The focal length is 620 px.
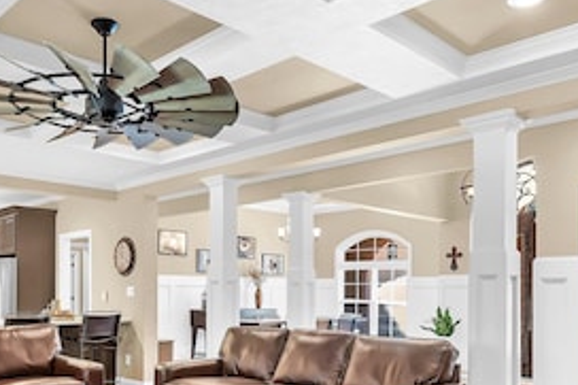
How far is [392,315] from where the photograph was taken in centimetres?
1042

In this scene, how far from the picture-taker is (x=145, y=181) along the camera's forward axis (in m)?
6.93

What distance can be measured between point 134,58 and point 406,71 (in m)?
1.88

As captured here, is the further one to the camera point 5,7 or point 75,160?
point 75,160

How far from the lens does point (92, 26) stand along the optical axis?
3.42 meters

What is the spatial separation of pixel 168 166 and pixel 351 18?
369 cm

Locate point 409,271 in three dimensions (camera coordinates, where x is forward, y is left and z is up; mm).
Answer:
(9999, -1866, -1300)

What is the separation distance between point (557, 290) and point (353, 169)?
7.06 ft

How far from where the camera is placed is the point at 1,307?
8.44 meters

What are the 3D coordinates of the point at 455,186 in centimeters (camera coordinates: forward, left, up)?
(927, -234, 3)

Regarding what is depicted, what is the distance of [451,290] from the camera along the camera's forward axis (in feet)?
29.3

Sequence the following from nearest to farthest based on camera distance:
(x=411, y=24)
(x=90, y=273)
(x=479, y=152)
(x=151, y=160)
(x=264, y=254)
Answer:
(x=411, y=24) → (x=479, y=152) → (x=151, y=160) → (x=90, y=273) → (x=264, y=254)

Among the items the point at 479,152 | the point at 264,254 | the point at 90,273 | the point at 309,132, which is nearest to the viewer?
the point at 479,152

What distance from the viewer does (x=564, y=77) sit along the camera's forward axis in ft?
12.9

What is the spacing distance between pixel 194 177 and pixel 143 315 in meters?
1.87

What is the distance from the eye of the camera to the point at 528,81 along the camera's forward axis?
4.06 meters

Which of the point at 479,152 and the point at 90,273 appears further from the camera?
the point at 90,273

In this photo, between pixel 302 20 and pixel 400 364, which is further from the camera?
pixel 400 364

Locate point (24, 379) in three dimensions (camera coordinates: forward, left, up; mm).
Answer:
(4502, 2080, -1461)

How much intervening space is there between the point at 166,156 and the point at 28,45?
2670 millimetres

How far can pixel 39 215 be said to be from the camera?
28.4ft

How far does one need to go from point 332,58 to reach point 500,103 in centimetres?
123

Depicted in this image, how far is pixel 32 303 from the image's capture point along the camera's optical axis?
8421 millimetres
